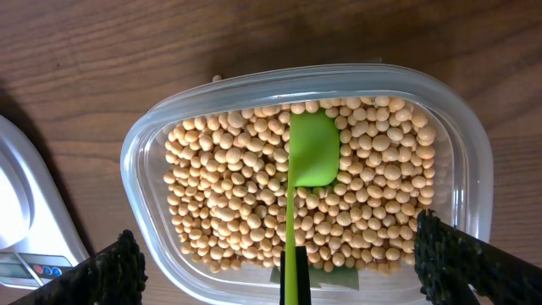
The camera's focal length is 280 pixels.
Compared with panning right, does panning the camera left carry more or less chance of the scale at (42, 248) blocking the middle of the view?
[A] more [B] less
A
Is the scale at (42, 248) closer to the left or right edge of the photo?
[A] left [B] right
A
